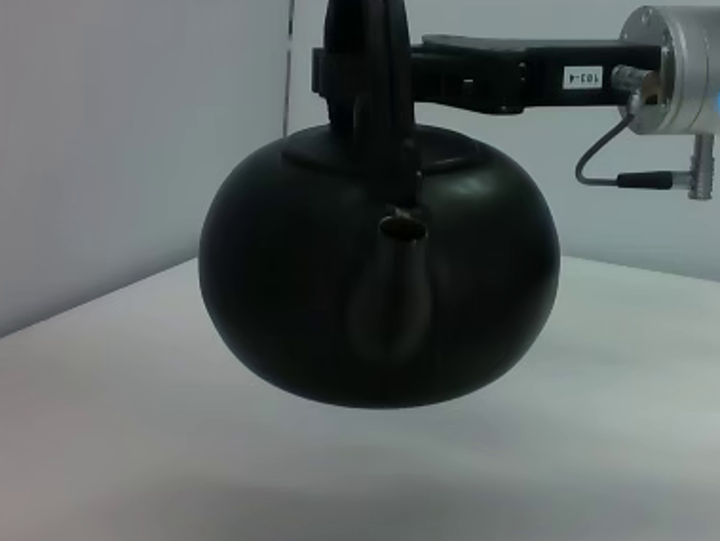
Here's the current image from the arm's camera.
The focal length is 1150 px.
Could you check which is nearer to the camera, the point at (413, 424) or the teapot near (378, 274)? the teapot near (378, 274)
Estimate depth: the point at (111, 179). ~0.730 meters
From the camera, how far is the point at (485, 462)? ~0.528 meters
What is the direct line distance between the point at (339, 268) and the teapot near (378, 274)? ~0.013 meters
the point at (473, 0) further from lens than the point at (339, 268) yes
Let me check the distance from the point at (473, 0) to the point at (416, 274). ~0.540 meters
